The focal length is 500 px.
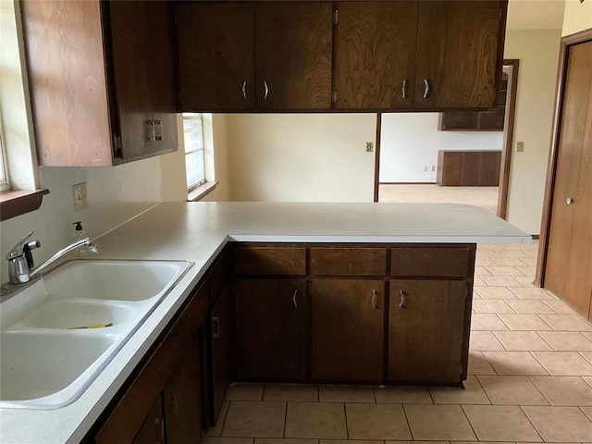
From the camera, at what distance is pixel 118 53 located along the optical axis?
1786 millimetres

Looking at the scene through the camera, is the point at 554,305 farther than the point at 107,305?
Yes

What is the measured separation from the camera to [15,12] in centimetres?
163

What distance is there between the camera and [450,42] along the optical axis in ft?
8.12

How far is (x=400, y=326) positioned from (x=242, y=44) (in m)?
1.59

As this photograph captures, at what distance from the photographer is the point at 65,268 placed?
1.86 metres

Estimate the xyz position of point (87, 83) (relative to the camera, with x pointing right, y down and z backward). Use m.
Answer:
(-0.70, -0.46, -1.68)

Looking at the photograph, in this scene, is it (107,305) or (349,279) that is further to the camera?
(349,279)

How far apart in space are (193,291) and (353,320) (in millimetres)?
952

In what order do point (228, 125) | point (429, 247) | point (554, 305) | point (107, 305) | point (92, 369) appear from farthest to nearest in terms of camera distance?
point (228, 125) > point (554, 305) > point (429, 247) > point (107, 305) > point (92, 369)

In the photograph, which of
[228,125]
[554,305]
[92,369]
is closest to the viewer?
[92,369]

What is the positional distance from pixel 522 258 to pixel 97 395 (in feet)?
15.5

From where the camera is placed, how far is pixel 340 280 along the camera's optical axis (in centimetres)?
238

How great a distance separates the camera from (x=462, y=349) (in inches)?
97.3

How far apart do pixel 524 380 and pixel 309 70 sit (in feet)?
6.49

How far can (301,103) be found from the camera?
256cm

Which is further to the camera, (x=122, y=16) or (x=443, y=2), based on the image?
(x=443, y=2)

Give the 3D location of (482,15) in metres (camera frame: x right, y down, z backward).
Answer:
(0.91, -1.01, -2.45)

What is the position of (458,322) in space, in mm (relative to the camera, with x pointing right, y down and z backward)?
(784, 485, -2432)

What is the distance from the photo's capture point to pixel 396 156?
10.2 metres

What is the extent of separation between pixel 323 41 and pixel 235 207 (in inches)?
41.4

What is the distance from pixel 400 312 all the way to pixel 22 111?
1.78 metres

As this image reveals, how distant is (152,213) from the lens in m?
2.82
